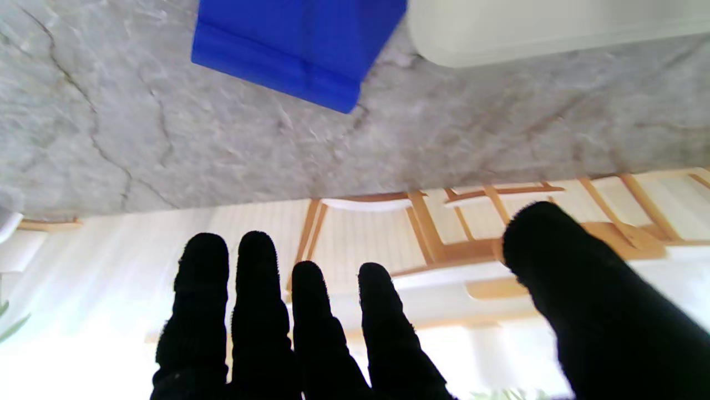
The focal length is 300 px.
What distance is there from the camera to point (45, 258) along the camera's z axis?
385 mm

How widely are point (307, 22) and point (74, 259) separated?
418 millimetres

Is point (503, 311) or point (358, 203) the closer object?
point (503, 311)

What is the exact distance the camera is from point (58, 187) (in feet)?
1.169

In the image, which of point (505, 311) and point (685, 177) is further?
point (685, 177)

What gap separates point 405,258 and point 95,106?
1.083ft

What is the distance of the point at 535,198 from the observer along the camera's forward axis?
0.387m

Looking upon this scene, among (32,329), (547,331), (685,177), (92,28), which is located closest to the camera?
(92,28)

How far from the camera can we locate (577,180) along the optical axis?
399 millimetres

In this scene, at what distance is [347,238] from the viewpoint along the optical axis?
1.253ft

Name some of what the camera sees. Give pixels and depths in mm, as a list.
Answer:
- blue scraper (299, 44): 195 mm

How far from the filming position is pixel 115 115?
0.256 m

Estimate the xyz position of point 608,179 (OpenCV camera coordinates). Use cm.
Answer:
(34.6, -3.1, 39.7)

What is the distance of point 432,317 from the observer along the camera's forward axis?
1.009ft

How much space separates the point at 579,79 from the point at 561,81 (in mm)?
14

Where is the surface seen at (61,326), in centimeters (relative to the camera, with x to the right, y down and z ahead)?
(-30.2, 13.1, 31.5)

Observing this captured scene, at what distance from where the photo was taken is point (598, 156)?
35.8cm

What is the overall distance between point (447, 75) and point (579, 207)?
0.888 feet
